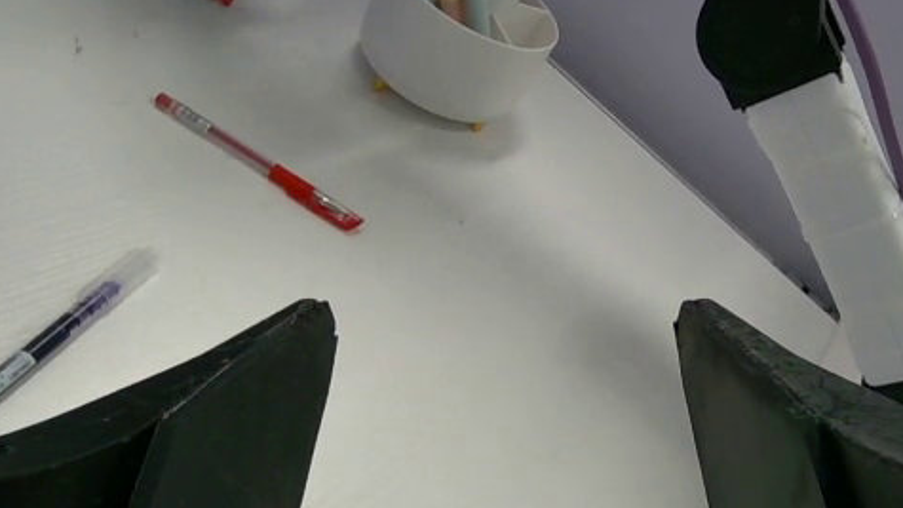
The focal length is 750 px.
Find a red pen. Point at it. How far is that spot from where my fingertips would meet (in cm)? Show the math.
Where the fingertips would meet: at (502, 312), depth ≈ 14.9 cm
Red pen: at (284, 177), depth ≈ 46.8 cm
Forward = object depth - fingertip depth = 46.8 - 14.9 = 31.9 cm
Right of the fingertips ≈ -15.0 cm
Down from the fingertips ≈ -5.0 cm
Total distance = √(forward² + right² + down²) = √(31.9² + (-15.0)² + (-5.0)²) = 35.6 cm
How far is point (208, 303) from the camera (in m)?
0.382
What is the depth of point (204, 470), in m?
0.093
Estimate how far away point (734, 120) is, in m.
0.785
